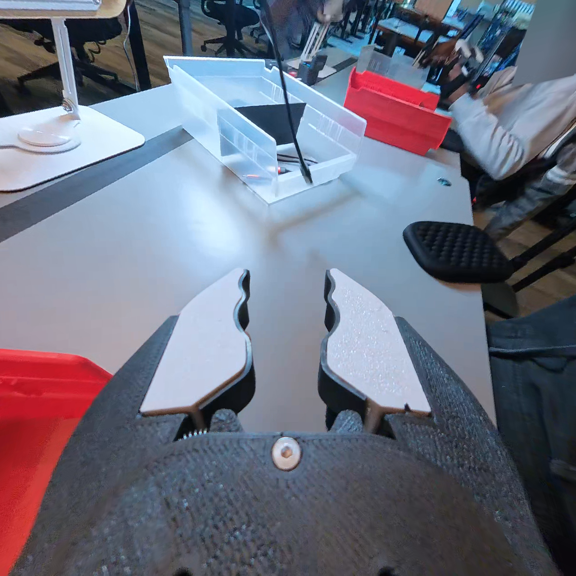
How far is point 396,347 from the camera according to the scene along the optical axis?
8.0 cm

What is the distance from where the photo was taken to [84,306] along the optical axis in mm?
239

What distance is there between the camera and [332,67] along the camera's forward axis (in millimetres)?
1094

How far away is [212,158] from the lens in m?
0.44

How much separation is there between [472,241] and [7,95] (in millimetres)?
2763

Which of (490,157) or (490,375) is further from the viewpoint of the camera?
(490,157)

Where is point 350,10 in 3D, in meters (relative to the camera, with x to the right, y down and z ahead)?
(1.177, -5.219, 4.548)

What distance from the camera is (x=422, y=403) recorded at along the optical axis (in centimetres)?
6.3

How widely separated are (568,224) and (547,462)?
66.7cm

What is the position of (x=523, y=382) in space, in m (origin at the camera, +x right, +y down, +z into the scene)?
(0.262, 0.105, 0.269)

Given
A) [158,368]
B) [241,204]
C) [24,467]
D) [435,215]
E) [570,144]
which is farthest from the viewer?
[570,144]

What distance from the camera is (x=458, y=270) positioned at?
36.6 centimetres

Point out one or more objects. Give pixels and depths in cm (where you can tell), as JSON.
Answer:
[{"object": "red bin", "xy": [396, 118], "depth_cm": 63.2}, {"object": "clear plastic bin", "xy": [330, 124]}, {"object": "thin black cable", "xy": [288, 103]}, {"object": "grey worktop", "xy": [130, 249], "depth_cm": 28.9}, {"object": "black chair armrest", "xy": [455, 252], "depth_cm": 39.0}]

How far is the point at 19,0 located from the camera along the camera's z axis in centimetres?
25.0

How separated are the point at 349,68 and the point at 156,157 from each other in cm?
126.4

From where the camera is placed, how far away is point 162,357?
75 millimetres

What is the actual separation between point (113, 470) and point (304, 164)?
1.274 feet

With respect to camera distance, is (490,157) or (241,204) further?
(490,157)
